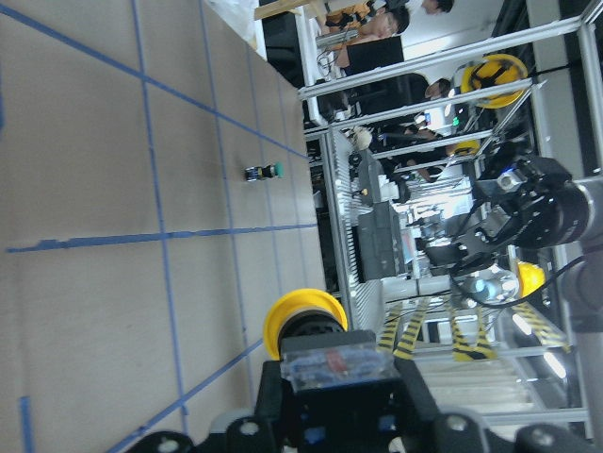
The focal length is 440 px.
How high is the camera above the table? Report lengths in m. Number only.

0.369

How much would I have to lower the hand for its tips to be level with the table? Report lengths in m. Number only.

0.331

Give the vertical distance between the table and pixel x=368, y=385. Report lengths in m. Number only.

0.347

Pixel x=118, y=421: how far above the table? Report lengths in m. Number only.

0.000

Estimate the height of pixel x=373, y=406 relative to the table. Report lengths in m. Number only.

0.348

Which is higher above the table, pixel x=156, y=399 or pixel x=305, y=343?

pixel x=305, y=343

